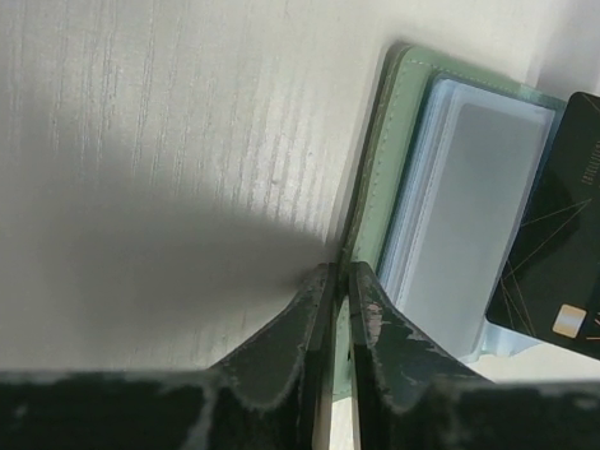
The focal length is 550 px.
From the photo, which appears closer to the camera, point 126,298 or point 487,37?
point 126,298

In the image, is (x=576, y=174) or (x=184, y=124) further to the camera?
(x=576, y=174)

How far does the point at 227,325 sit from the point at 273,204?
0.101 feet

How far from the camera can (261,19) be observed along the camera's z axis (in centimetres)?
11.1

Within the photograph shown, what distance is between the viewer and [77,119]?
97 millimetres

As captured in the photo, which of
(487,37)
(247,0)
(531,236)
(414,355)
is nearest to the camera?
(414,355)

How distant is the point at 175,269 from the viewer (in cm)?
11.9

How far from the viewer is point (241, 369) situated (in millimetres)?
80

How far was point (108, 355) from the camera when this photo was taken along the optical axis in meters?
0.117

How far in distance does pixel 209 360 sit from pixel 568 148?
127mm

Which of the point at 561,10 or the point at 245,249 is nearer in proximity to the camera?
the point at 245,249

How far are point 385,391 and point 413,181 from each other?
8.6 cm

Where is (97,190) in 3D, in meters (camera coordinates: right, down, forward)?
(-0.037, -0.006, 0.104)

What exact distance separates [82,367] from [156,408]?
90 millimetres

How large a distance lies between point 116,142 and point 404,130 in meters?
0.072

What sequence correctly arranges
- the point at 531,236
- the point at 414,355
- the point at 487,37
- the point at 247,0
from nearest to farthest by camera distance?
the point at 414,355 < the point at 247,0 < the point at 487,37 < the point at 531,236

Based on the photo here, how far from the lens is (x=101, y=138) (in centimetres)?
10.1

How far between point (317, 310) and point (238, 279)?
0.030m

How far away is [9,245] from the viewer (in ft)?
0.323

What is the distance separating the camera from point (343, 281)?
5.71 inches

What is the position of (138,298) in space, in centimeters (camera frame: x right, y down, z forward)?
(-3.3, 1.5, 11.7)

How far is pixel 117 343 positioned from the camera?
0.117m

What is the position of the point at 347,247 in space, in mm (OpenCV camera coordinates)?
(13, 6, 146)
